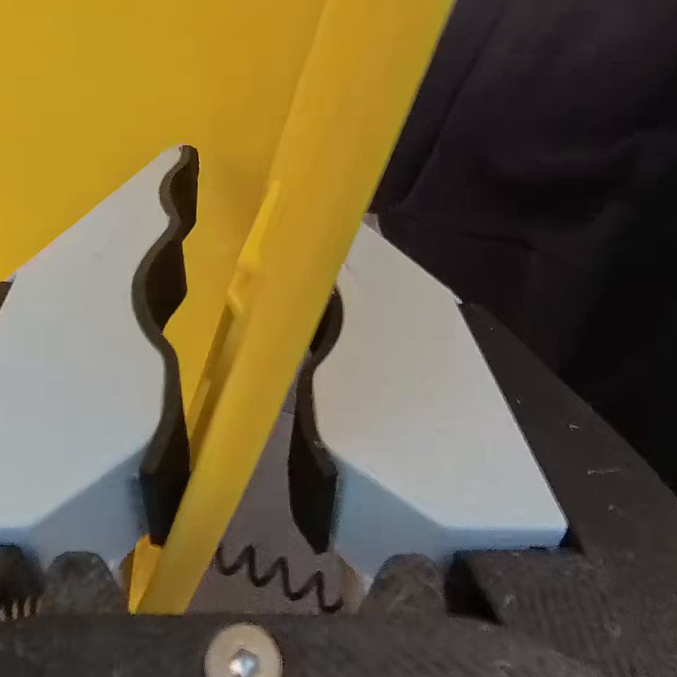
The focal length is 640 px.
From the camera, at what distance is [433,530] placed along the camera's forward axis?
70mm

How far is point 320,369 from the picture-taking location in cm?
8.4

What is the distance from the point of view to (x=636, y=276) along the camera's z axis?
0.947 ft

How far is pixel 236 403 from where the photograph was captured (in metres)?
0.089

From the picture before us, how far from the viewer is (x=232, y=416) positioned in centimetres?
9.1
